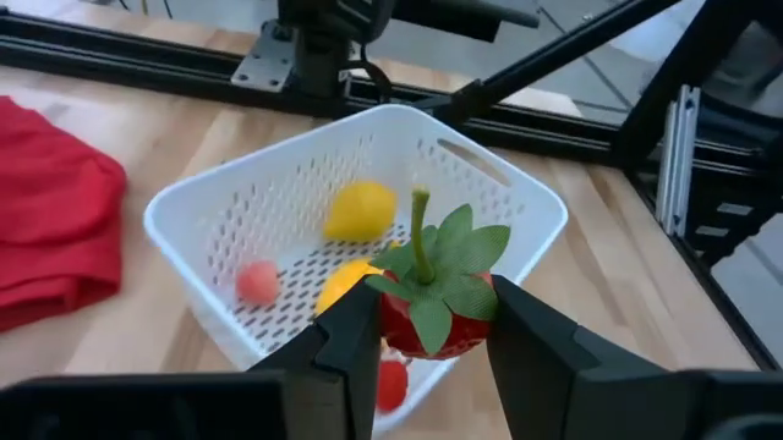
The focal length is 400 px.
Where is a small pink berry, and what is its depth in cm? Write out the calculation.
Pixel: (255, 281)
Endpoints: (257, 260), (257, 304)
Apparent span = 304 - 260 = 44 px
Actual span: about 2.7 cm
Depth = focal length * actual span / apparent span = 400 * 2.7 / 44 = 24.5 cm
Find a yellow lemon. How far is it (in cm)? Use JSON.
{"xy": [361, 212], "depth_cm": 27.4}
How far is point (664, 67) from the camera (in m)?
0.40
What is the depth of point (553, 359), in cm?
6.5
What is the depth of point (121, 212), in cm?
27.7
